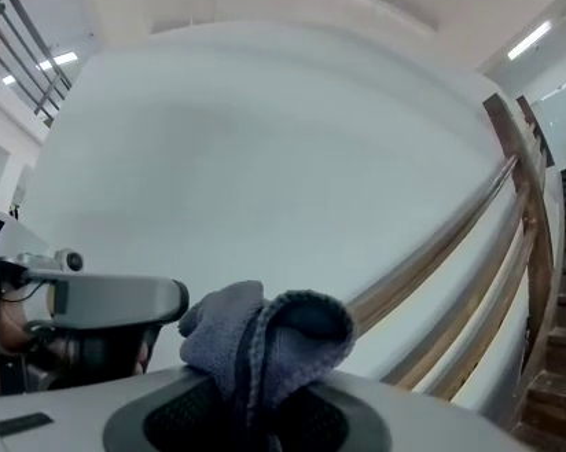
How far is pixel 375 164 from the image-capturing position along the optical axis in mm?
557

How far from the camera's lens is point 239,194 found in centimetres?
43.1

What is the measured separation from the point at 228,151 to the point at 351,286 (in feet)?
1.323

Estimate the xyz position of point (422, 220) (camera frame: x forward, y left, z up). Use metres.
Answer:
(0.554, -0.400, 0.026)

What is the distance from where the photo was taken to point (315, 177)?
491mm

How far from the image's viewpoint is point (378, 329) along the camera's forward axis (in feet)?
1.292

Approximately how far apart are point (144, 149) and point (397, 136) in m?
0.708

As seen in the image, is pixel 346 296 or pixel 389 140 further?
pixel 389 140

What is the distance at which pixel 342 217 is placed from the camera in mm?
482

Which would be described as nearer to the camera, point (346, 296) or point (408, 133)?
point (346, 296)

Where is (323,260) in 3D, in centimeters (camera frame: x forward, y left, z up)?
(44.2, -8.8, -7.2)

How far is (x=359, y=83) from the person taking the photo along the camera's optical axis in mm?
647

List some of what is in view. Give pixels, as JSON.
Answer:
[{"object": "bunched dark blue cloth", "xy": [271, 324]}]

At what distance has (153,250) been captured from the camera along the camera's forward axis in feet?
1.160

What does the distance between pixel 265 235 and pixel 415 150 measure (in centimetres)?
58.0

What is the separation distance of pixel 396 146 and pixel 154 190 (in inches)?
26.35

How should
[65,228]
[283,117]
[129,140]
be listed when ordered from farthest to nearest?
[283,117], [129,140], [65,228]

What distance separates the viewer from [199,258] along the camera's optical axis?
0.375 m
